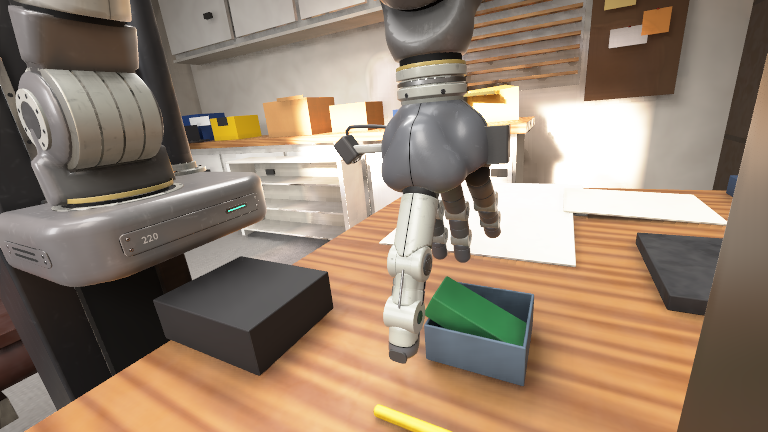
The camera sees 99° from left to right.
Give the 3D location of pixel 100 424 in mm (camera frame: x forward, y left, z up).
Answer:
(321, 277, -203)

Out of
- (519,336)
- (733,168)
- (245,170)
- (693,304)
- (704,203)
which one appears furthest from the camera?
(245,170)

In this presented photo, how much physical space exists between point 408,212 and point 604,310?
0.328 m

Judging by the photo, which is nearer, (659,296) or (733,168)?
(659,296)

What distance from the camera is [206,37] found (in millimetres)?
3686

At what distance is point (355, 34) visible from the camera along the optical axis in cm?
331.5

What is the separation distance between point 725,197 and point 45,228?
4.078ft

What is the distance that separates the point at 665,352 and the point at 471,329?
0.679 ft

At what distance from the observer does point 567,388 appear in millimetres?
312

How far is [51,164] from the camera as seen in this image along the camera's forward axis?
39.0 cm

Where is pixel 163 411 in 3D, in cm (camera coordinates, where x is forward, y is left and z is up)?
(32.9, 22.1, -19.6)

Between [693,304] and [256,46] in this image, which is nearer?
[693,304]

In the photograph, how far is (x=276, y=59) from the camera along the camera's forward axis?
3.849m

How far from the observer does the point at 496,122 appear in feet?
7.083

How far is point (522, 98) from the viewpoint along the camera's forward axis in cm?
281.0

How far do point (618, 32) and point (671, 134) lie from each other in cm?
84.8

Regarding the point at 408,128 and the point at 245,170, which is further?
the point at 245,170

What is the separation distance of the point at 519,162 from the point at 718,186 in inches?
41.88

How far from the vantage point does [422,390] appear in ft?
1.066

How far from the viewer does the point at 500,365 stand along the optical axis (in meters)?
0.320

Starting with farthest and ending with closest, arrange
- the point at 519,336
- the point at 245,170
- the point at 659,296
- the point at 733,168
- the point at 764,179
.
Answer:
the point at 245,170, the point at 733,168, the point at 659,296, the point at 519,336, the point at 764,179

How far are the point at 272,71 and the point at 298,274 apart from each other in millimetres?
4097

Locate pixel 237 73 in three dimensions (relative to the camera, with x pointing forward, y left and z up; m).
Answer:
(4.191, 1.867, 1.816)
